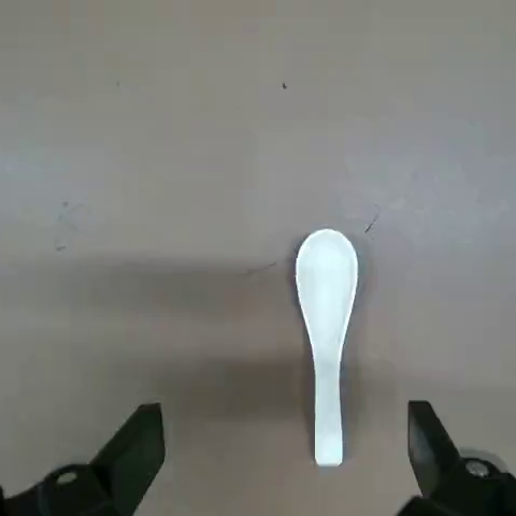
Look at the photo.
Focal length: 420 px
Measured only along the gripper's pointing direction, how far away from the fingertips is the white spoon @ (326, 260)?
The axial distance from the jaws to the white spoon @ (326, 260) is 85mm.
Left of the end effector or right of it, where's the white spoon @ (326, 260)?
In this image, the white spoon @ (326, 260) sits on the gripper's right.
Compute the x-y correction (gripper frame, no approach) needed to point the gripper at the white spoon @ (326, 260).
To center the white spoon @ (326, 260) on the tool axis, the gripper moves 16mm right and 45mm up.
